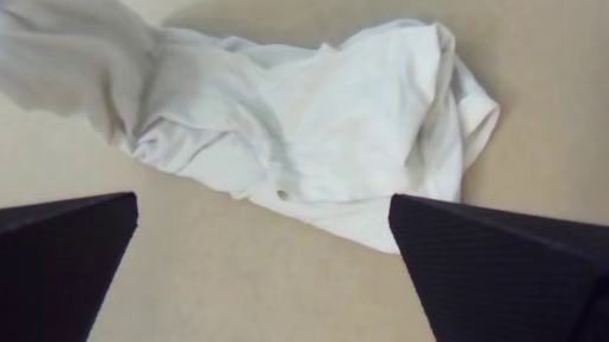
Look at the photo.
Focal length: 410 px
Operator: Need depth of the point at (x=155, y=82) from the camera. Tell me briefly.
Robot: Looking through the camera, the point at (x=155, y=82) is about 363 mm away.
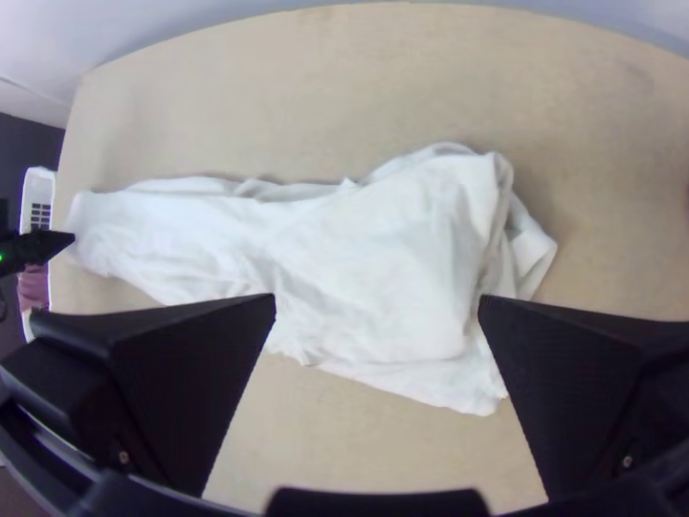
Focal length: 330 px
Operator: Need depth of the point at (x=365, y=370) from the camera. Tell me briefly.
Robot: Looking through the camera, the point at (x=365, y=370) is about 230 mm away.
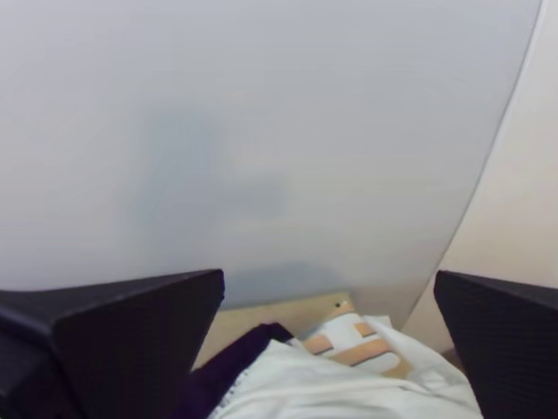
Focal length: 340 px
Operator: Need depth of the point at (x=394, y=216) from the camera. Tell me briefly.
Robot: Looking through the camera, the point at (x=394, y=216) is about 505 mm away.
